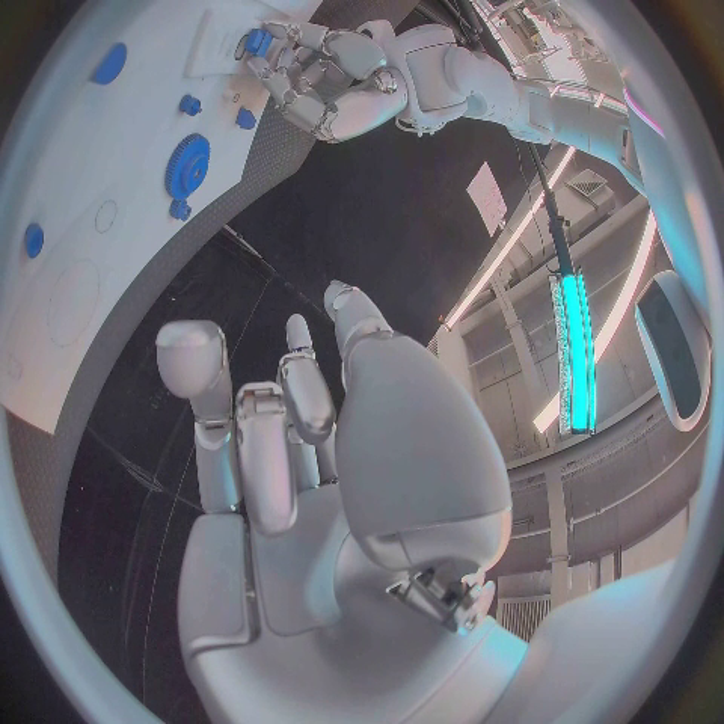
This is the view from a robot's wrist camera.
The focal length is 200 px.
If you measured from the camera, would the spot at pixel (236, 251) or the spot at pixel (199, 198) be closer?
spot at pixel (199, 198)
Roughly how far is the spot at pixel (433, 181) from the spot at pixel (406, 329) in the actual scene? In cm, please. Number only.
68.3
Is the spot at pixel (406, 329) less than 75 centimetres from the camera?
no
